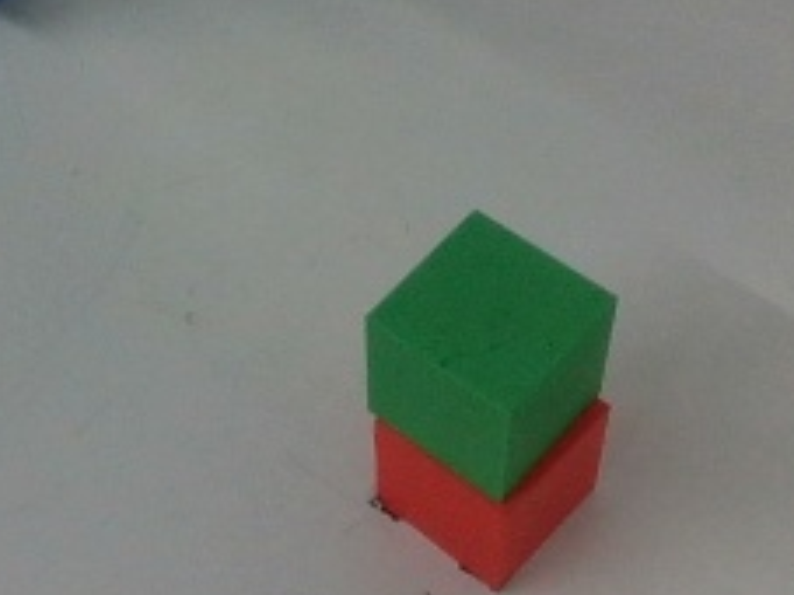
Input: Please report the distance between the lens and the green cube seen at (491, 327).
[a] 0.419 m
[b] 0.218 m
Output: [a]
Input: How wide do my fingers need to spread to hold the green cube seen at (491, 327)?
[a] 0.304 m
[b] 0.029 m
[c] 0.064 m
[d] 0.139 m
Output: [c]
